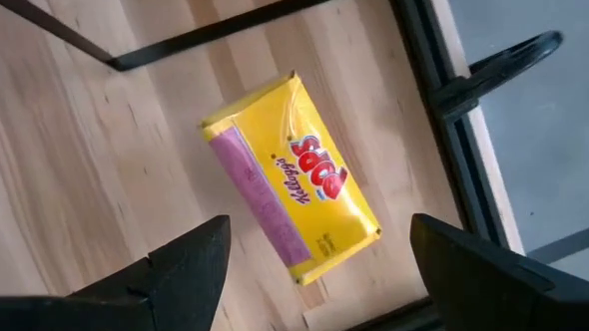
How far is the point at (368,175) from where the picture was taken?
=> 24.7 centimeters
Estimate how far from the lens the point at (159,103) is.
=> 23.2 centimeters
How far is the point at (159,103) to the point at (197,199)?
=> 7.4 centimeters
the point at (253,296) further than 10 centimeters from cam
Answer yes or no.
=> yes
